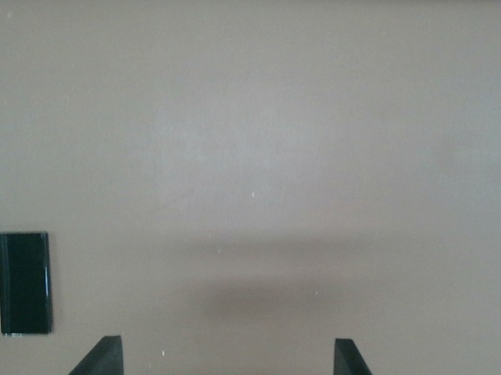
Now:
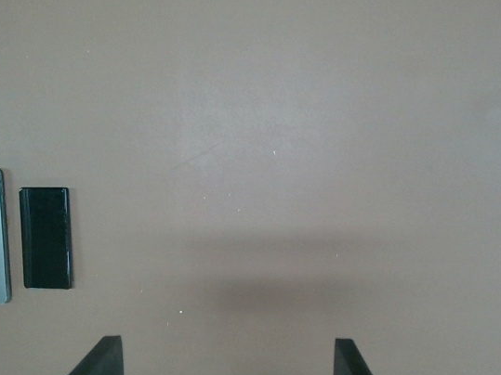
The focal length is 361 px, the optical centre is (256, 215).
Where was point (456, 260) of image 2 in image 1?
[432, 293]
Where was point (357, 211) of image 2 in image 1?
[335, 249]
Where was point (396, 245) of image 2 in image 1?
[373, 281]
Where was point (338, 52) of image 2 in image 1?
[312, 97]
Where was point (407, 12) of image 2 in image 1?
[376, 59]
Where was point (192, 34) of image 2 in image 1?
[171, 81]
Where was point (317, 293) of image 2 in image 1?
[298, 330]
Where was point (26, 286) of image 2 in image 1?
[3, 333]
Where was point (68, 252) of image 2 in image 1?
[47, 297]
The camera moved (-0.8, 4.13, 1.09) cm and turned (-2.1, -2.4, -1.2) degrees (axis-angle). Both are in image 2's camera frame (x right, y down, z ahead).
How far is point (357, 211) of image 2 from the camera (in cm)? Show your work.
In image 1: (335, 249)
Lens distortion: small
With the camera's turn undone = (335, 249) rotated by (2.1, 2.4, 1.2) degrees = (350, 238)
Shift in y = 238 - 211 = 27 px
Pixels from centre = 238 - 215 = 23 px
Depth = (focal length * move down - pixels from centre * move ahead) / shift = (361 * 4.13 - 23 * 1.09) / 27 = (1490.93 - 25.07) / 27 = 1465.86 / 27 = 54.3 cm
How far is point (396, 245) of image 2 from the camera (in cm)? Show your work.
In image 1: (373, 281)
Lens distortion: small
With the camera's turn undone = (373, 281) rotated by (2.1, 2.4, 1.2) degrees = (388, 271)
Shift in y = 271 - 245 = 26 px
Pixels from centre = 271 - 215 = 56 px
Depth = (focal length * move down - pixels from centre * move ahead) / shift = (361 * 4.13 - 56 * 1.09) / 26 = (1490.93 - 61.04) / 26 = 1429.89 / 26 = 55.0 cm
